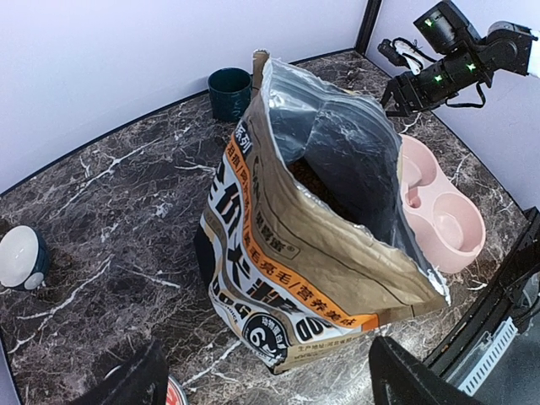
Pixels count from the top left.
Estimate the left/right move needed to align the gripper with the bag seen at x=300, y=278.
Answer: Right: 2.1 centimetres.
Depth of the bag seen at x=300, y=278 from the viewer?
Answer: 18.0 centimetres.
